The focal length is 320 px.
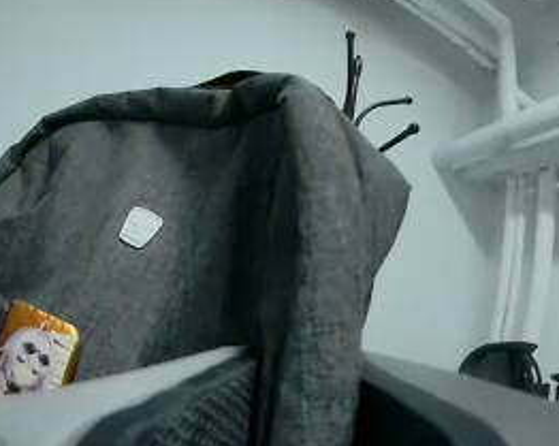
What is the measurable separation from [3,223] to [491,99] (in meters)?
2.460

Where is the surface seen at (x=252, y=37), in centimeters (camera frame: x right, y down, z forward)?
(-14.2, -90.8, 142.5)

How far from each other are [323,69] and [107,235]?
1603 mm

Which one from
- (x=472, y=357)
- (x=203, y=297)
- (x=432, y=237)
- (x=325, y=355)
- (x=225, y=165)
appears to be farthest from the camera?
(x=432, y=237)

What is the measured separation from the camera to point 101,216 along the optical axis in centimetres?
16.5

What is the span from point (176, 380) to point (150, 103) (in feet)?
0.561

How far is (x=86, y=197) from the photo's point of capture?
0.172m

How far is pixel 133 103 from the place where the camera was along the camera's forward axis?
19.6cm

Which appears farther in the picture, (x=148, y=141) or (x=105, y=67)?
(x=105, y=67)

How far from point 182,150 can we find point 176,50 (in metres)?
1.424

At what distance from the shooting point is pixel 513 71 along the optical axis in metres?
1.242

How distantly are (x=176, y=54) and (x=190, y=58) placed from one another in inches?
2.82

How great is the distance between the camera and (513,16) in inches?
57.77

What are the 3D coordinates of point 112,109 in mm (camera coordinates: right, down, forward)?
(-115, -74, 198)

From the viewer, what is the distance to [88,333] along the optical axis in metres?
0.145

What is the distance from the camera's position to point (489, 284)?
1.684 m

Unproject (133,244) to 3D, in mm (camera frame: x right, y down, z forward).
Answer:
(-74, 12, 157)

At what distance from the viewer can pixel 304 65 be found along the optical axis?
148.9cm

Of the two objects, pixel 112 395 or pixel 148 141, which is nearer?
pixel 112 395

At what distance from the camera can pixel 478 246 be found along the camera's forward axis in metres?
1.690

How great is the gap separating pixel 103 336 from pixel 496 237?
2130 millimetres

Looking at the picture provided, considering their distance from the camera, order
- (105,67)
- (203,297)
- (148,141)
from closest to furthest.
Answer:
1. (203,297)
2. (148,141)
3. (105,67)

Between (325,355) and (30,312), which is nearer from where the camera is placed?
(325,355)
